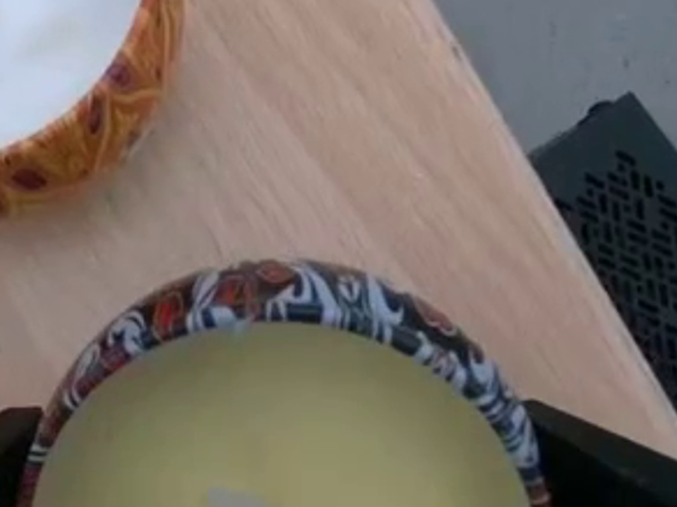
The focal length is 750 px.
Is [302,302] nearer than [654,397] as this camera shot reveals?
Yes

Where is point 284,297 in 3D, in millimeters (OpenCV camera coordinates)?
(-6, 4, 75)

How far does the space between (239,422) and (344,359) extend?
0.013 metres

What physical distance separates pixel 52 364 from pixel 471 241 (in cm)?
7.4

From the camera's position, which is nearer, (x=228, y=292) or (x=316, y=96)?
(x=228, y=292)

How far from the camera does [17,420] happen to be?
89 millimetres

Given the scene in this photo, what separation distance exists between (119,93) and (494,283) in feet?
0.235

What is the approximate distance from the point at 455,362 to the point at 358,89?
69 mm

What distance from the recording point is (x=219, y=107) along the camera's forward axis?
0.130 m

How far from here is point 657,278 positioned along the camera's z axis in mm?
621

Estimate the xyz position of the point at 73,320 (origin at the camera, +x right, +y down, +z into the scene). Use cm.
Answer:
(-4.4, 1.1, 11.9)

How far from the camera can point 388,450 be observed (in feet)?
0.272

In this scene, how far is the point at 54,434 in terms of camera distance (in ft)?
0.247

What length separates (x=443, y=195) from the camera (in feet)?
0.444

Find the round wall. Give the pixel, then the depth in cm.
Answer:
(42, 501), 7.8 cm

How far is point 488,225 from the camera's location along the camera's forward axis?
0.446 feet

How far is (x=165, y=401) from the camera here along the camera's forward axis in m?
0.078

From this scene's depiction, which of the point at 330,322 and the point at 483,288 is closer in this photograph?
the point at 330,322
